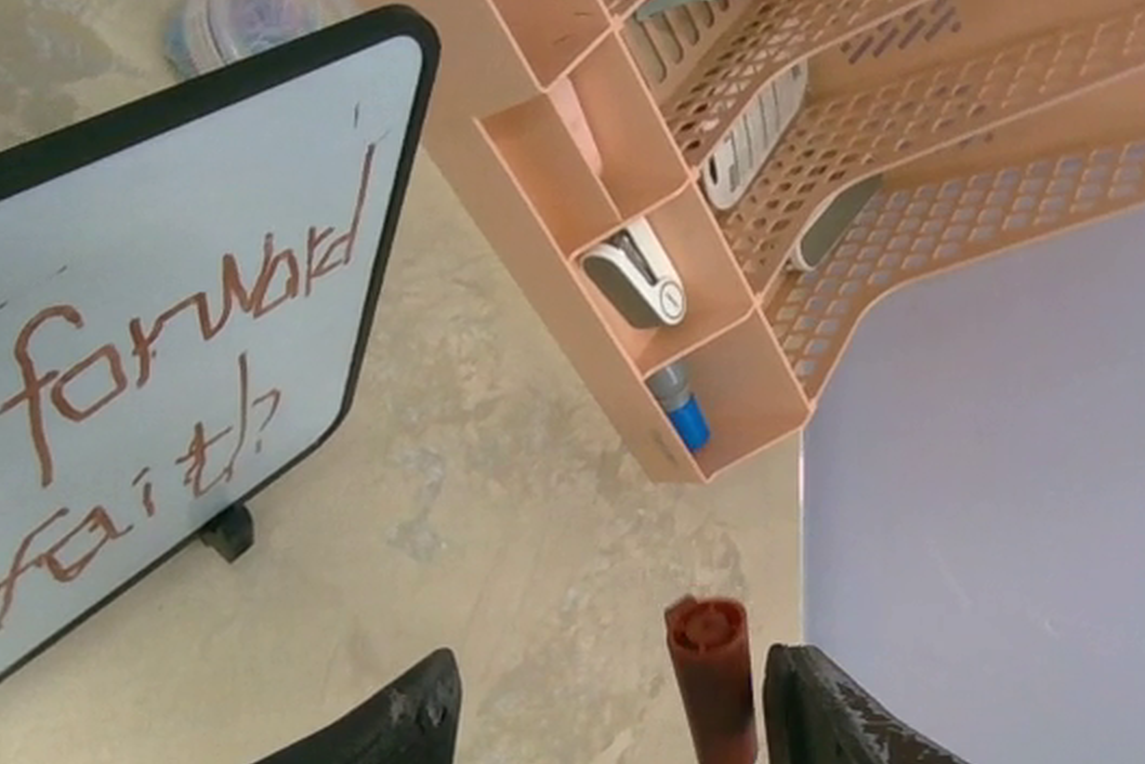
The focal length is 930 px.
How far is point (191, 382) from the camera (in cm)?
26.0
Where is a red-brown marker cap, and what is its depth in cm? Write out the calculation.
Pixel: (708, 624)
Edges: (681, 691), (752, 683)
Size in the image = sqrt((752 - 681)^2 + (691 - 683)^2) = 71 px
Physical size: about 1.1 cm
Depth = focal length * physical size / size in the image = 930 * 1.1 / 71 = 14.4 cm
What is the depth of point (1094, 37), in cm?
54.9
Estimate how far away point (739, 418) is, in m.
0.582
